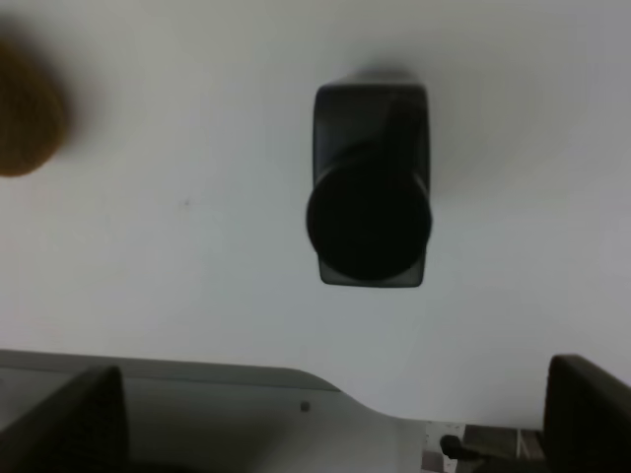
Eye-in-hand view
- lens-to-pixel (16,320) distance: 31.9cm
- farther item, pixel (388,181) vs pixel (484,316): pixel (484,316)
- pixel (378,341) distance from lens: 30.5cm
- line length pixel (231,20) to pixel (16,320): 19.3cm
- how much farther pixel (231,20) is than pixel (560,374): 15.9cm
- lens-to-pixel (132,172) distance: 29.1cm
